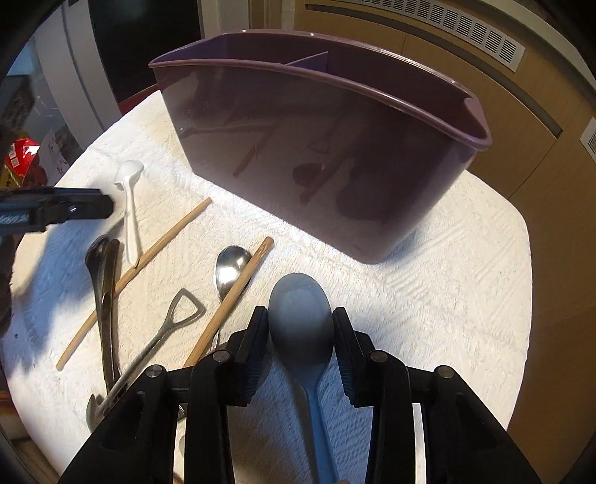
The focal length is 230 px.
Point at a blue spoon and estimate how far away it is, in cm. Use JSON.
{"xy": [302, 317], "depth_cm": 10.9}
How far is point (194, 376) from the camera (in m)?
0.060
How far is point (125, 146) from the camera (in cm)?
19.8
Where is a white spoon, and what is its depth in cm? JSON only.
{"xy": [129, 194], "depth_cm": 16.5}
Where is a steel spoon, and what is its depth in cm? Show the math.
Pixel: (231, 264)
Endpoints: (215, 285), (240, 246)
Size in pixels = sqrt((240 - 215)^2 + (285 - 246)^2) = 46 px
Real size: about 2.9 cm
Distance = focal length * real size / size in pixels = 230 * 2.9 / 46 = 14.5 cm
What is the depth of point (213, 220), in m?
0.155
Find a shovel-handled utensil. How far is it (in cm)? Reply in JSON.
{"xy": [168, 328], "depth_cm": 12.1}
